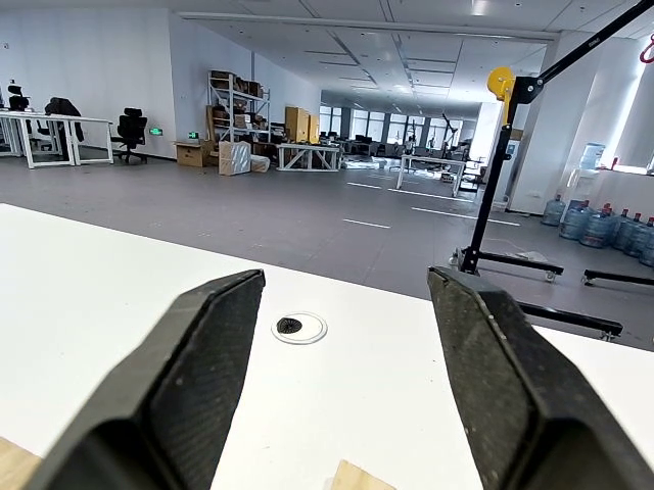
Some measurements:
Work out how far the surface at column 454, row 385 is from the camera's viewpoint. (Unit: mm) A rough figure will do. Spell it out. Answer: Eighty-two millimetres.
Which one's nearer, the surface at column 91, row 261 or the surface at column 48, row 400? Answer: The surface at column 48, row 400.
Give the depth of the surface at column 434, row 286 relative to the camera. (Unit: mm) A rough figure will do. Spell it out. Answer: Ninety-seven millimetres.
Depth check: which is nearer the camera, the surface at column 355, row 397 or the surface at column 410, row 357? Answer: The surface at column 355, row 397.
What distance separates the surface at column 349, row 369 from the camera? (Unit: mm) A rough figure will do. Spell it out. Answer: Two hundred eighty-four millimetres.
